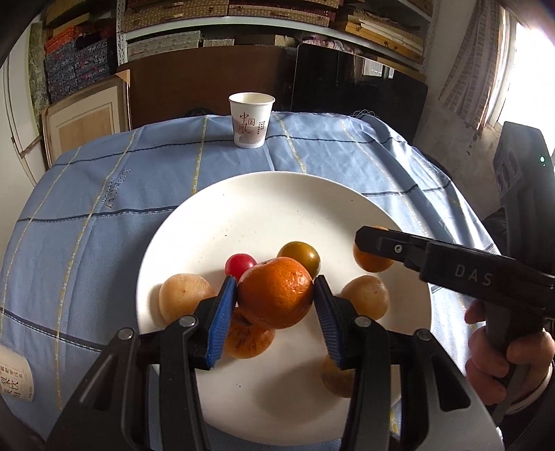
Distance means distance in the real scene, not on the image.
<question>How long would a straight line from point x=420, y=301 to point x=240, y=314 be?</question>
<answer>16.0 centimetres</answer>
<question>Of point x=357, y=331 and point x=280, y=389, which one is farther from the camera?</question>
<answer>Point x=280, y=389</answer>
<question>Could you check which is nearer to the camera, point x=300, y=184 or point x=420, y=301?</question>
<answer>Point x=420, y=301</answer>
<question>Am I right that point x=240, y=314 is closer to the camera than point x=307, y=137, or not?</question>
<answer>Yep</answer>
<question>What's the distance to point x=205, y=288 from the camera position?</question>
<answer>14.2 centimetres</answer>
